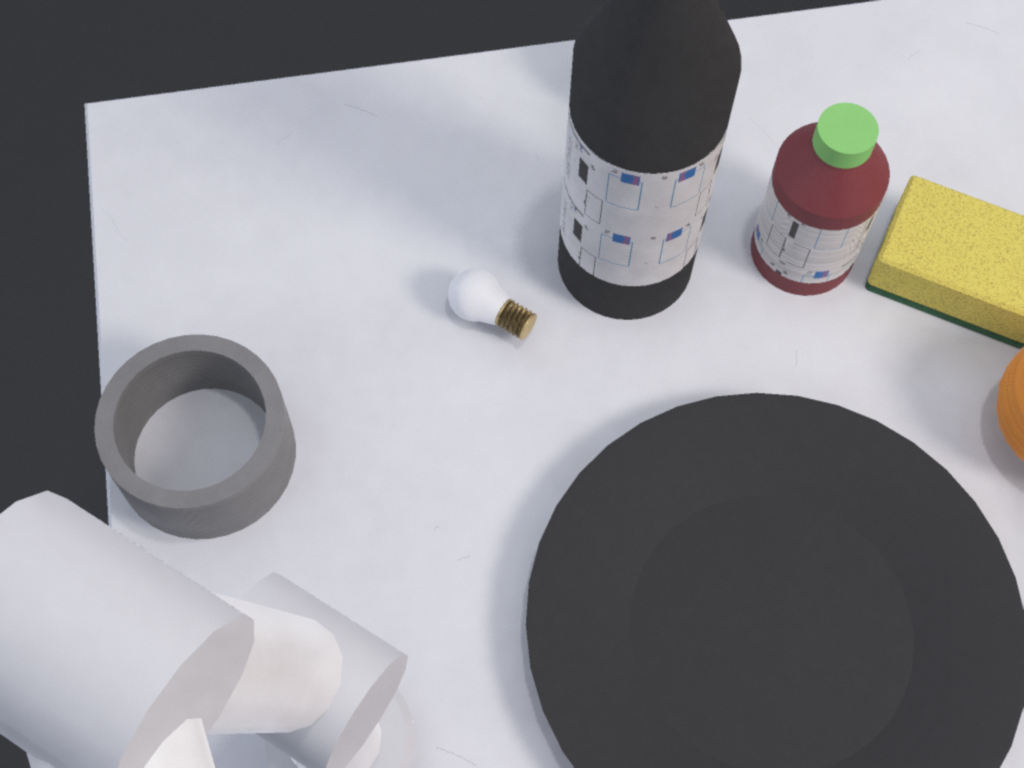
Question: Camera distance of the spot at (547, 515)? Report lengths in centimetres. Digits only.
Answer: 77.8

Question: Depth to the spot at (721, 460), please. Report lengths in centimetres. Digits only.
Answer: 78.1

Question: Estimate depth: the bulb at pixel (488, 303). Report lengths in centimetres. Digits only.
Answer: 80.2

Question: Work out how far the bottle at pixel (820, 201) is from the camera's viewpoint. Report lengths in centimetres. Digits only.
Answer: 75.2

Question: How far is the plate at pixel (773, 599) from me, looking through this camera? Report lengths in centimetres. Digits only.
Answer: 75.7

Question: Measure how far the bottle at pixel (820, 201) and the bulb at pixel (488, 303) are from each other. Report lengths in centimetres. Digits only.
Answer: 18.1

